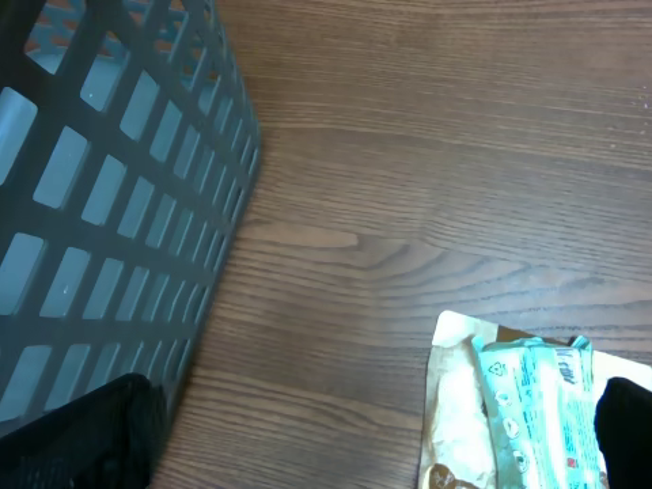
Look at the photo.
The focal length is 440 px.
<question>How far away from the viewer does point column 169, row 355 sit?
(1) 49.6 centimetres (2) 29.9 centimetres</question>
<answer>(2)</answer>
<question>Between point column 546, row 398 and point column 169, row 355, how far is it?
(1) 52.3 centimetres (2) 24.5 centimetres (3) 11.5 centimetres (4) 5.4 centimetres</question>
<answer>(2)</answer>
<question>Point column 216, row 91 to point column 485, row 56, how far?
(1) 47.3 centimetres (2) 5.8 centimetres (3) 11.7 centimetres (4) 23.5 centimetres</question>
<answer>(4)</answer>
